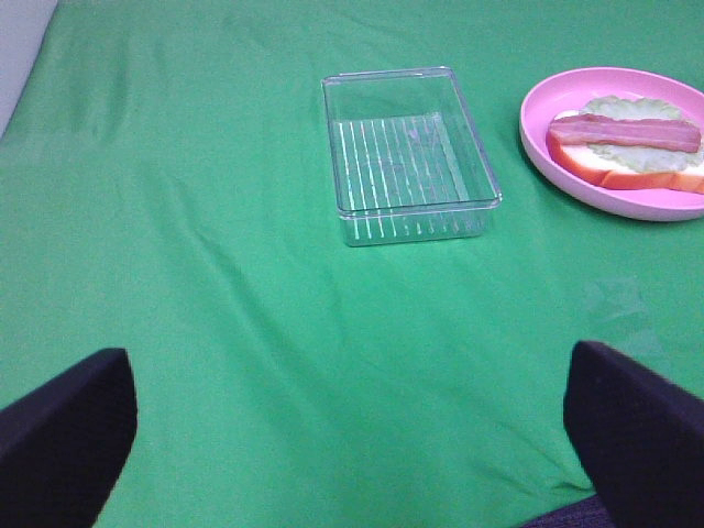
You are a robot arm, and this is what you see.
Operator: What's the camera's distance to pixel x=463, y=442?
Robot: Roughly 14.1 inches.
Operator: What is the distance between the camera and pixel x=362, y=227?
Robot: Around 17.5 inches.
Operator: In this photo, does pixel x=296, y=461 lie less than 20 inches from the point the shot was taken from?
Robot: Yep.
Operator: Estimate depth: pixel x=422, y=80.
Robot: Estimated at 21.9 inches.
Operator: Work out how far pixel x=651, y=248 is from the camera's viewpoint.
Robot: Around 18.2 inches.
